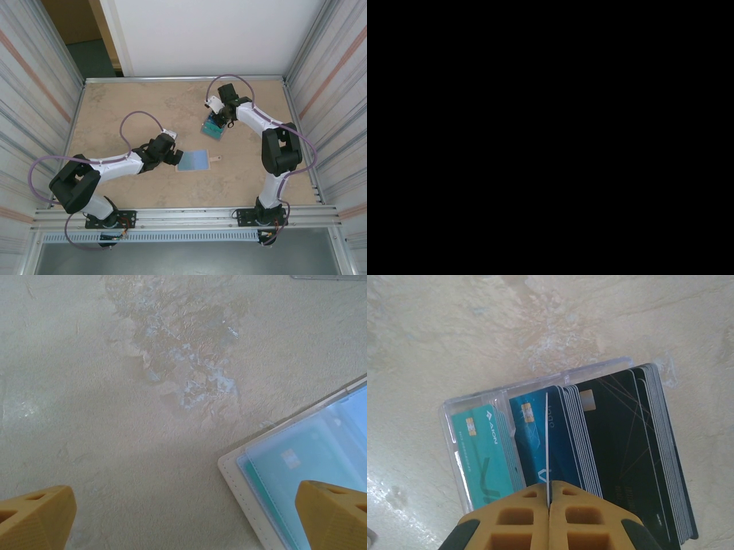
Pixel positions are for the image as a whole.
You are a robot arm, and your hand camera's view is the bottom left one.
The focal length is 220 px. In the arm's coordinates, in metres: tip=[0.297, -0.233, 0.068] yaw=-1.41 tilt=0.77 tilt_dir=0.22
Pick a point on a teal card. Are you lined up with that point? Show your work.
Teal card: pixel (298, 467)
Spot straight below the gripper: (187, 489)
Offset right in the image ≈ 0.068 m
Offset up in the image ≈ 0.014 m
Image right, in the arm's axes = (cos(yaw), sin(yaw)) = (cos(-1.41), sin(-1.41)) = (0.160, -0.987)
Image up, in the arm's axes = (-sin(yaw), cos(yaw)) = (0.987, 0.160)
Move = offset right · image right + offset up · image up = 0.068 · (0.160, -0.987) + 0.014 · (0.987, 0.160) = (0.025, -0.065) m
Target = tip + move = (0.297, -0.233) + (0.025, -0.065) = (0.322, -0.298) m
Distance to move = √(0.025² + (-0.065)²) = 0.070 m
Lined up (within 0.02 m)? 0.070 ≥ 0.02, so no
